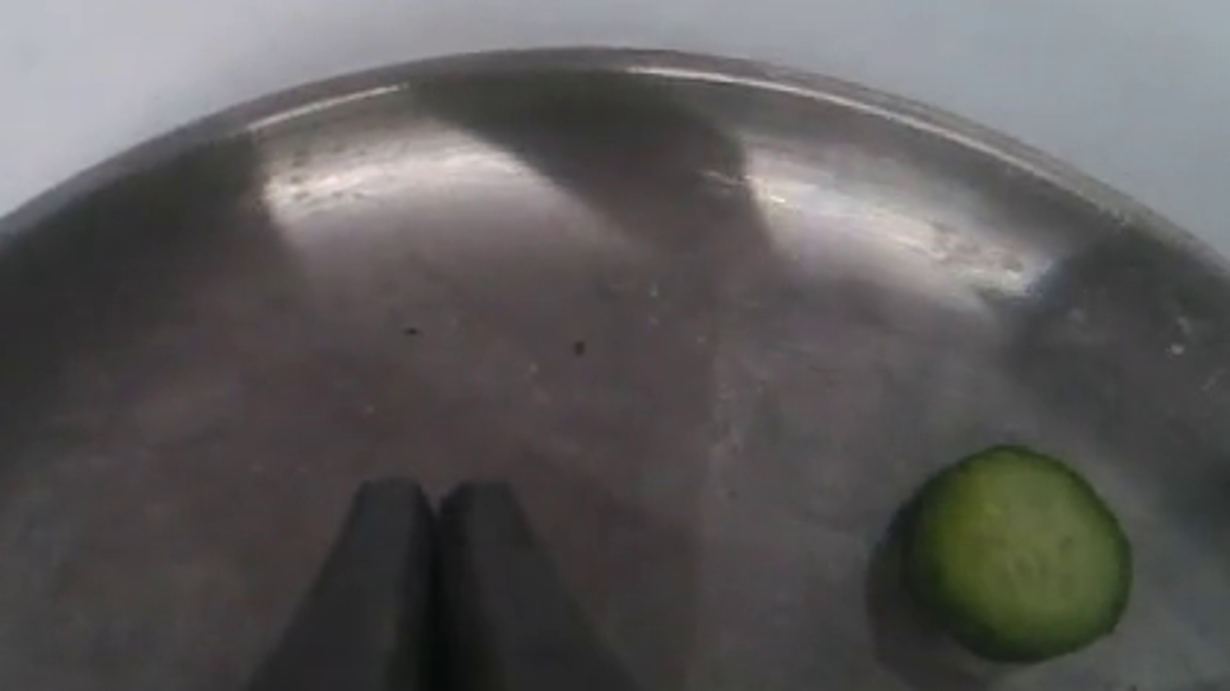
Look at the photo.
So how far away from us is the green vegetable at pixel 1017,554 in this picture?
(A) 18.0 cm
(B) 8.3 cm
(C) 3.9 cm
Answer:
A
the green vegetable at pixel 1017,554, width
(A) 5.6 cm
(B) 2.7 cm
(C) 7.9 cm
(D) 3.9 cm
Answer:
B
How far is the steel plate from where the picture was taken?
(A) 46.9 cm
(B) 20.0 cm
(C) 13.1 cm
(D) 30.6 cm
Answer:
B
